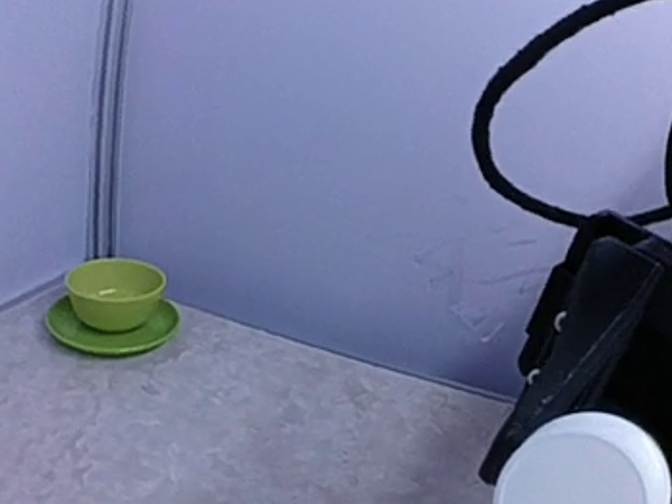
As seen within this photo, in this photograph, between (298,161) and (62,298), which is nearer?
(62,298)

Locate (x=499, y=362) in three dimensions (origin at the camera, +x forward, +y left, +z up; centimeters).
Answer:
(77.5, -18.9, -12.9)

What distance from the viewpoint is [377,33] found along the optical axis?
725 mm

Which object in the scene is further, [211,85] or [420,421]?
[211,85]

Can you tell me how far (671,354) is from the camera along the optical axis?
17.7 cm

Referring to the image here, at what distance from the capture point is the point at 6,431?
535 mm

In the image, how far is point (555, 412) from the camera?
0.14m

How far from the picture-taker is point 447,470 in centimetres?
57.1

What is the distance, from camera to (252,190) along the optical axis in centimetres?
83.8

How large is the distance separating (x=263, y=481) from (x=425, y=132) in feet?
1.34

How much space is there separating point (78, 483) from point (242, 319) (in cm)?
42.2

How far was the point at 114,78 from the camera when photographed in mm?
856

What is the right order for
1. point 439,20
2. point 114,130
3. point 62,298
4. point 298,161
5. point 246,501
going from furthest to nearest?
point 114,130 > point 298,161 > point 62,298 > point 439,20 > point 246,501

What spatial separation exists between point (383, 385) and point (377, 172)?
0.24 metres

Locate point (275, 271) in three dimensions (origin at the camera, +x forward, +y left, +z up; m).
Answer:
(0.857, 0.076, -0.024)

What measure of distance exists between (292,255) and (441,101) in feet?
0.87

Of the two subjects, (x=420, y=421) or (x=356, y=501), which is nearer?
(x=356, y=501)

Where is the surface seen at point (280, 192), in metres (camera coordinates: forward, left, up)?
(0.823, 0.067, 0.072)

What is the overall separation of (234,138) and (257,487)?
1.474ft

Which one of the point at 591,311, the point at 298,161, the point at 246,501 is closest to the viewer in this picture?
the point at 591,311

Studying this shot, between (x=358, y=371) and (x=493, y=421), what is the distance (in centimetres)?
15.4

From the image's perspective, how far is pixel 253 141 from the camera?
0.82m

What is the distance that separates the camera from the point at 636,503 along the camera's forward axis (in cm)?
9.8
